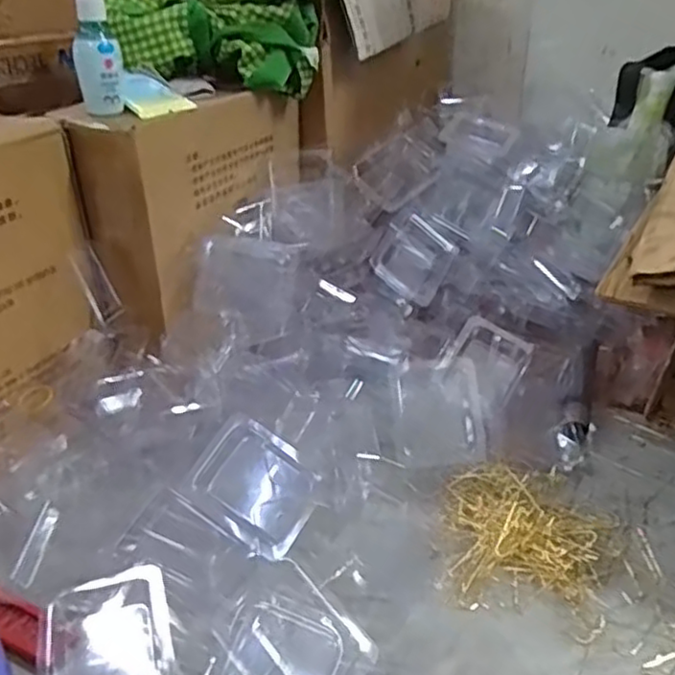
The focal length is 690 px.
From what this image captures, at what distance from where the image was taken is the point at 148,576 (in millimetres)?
448

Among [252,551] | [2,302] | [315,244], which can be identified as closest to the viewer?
[252,551]

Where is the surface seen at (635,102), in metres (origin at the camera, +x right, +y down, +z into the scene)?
(0.369, -0.291, 0.862)

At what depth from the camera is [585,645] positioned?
1.468 ft

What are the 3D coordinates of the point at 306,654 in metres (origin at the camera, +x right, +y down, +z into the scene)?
(-0.020, 0.207, 0.446)

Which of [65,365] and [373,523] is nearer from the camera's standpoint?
[373,523]

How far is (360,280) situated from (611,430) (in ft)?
0.955

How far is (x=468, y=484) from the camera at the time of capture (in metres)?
0.567

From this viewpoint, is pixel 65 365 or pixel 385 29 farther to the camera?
pixel 385 29

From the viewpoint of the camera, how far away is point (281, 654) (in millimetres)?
444

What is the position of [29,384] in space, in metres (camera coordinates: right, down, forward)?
(-0.278, 0.043, 0.624)

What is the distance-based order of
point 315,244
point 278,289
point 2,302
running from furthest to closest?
point 315,244, point 278,289, point 2,302

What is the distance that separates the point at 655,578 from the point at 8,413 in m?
0.539

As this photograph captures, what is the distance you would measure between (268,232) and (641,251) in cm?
36.7

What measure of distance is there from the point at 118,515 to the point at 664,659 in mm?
412

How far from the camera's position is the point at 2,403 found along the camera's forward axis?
59.7 centimetres

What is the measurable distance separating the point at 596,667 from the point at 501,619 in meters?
0.065

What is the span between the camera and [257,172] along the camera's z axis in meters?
0.759

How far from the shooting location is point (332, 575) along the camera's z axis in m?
0.496

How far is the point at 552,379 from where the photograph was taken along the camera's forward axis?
2.340 ft

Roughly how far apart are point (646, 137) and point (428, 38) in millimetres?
333

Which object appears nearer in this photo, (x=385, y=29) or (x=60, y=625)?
(x=60, y=625)

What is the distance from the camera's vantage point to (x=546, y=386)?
0.715 metres
